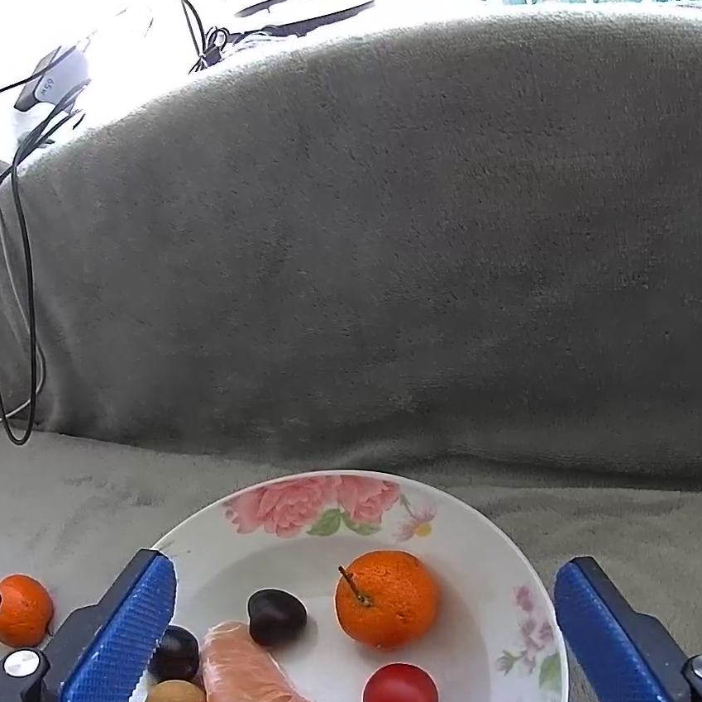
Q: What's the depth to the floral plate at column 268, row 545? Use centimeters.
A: 21 cm
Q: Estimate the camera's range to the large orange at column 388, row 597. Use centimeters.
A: 16 cm
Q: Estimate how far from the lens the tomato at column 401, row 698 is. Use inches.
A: 6 in
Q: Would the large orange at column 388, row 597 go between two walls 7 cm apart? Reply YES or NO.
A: YES
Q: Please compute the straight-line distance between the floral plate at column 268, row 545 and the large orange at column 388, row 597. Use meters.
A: 0.07 m
